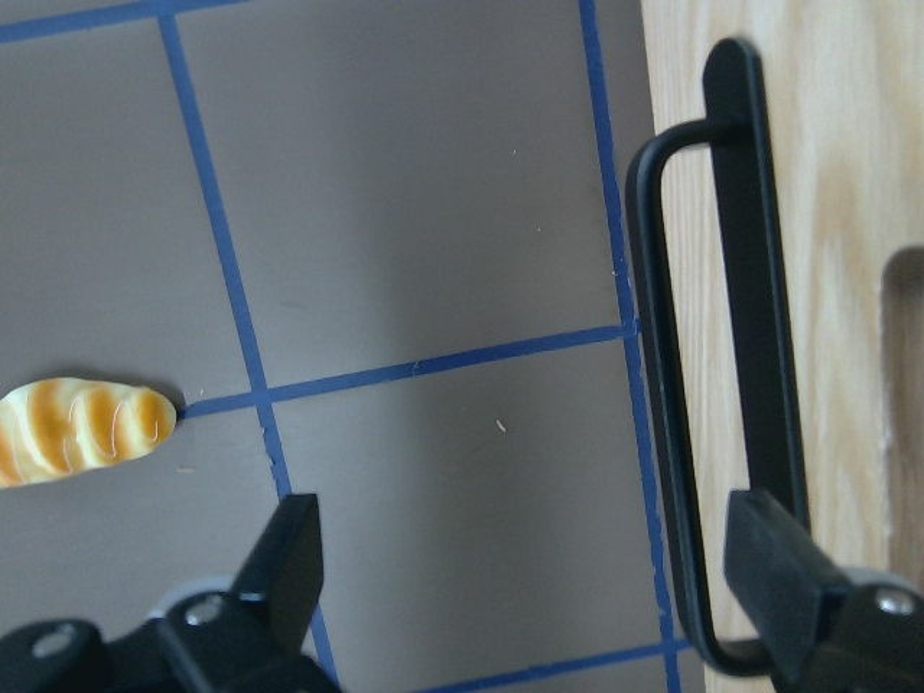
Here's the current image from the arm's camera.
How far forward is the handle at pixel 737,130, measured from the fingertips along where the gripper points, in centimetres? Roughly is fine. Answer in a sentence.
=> To be level with the handle at pixel 737,130, the gripper must still advance 7 centimeters.
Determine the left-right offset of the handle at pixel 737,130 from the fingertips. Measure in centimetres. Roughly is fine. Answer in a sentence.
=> The off-center distance of the handle at pixel 737,130 from the gripper centerline is 7 centimeters to the right.
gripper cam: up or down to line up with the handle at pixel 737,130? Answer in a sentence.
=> To face the handle at pixel 737,130 head-on, the arm should shift in its camera frame up.
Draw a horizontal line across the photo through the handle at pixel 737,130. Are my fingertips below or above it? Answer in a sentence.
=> The fingertips appear below the handle at pixel 737,130 in the photo.
